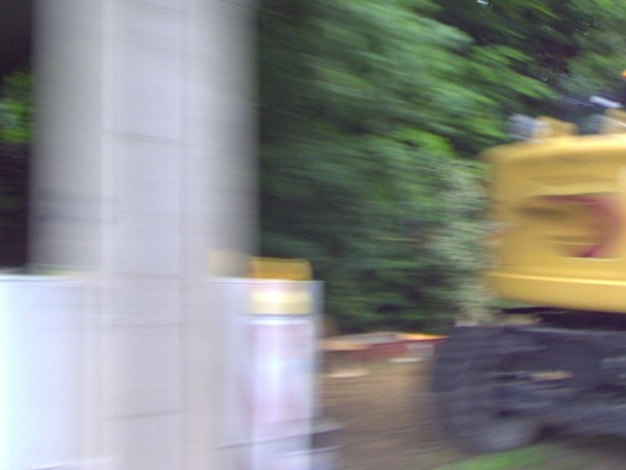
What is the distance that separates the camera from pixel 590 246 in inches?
222

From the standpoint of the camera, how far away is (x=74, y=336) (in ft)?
14.8

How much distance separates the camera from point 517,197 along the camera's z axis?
6266 millimetres

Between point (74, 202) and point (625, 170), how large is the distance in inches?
143

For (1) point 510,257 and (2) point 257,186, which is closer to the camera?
(1) point 510,257

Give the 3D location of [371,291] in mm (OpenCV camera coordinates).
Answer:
(793, 727, 10629)

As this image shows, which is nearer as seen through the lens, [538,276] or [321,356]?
[538,276]

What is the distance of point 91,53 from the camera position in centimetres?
443

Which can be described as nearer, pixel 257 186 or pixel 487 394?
pixel 487 394

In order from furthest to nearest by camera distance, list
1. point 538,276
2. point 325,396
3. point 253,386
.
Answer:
1. point 325,396
2. point 538,276
3. point 253,386

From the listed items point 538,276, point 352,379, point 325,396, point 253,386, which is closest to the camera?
point 253,386

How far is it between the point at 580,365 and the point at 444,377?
116cm

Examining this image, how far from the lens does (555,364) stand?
5.93m

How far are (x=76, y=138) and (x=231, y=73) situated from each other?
959mm

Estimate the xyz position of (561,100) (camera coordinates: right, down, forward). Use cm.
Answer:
(223, -115, 711)

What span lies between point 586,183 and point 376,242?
3.97 m

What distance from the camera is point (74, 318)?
454 centimetres

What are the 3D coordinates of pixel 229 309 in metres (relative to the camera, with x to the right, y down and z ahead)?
(-0.48, 0.43, 4.77)

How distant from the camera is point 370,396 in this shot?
25.8 ft

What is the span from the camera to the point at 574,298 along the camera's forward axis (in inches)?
225

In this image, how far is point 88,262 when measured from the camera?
4388 mm

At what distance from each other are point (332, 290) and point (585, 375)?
476cm

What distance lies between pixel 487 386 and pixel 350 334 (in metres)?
3.74
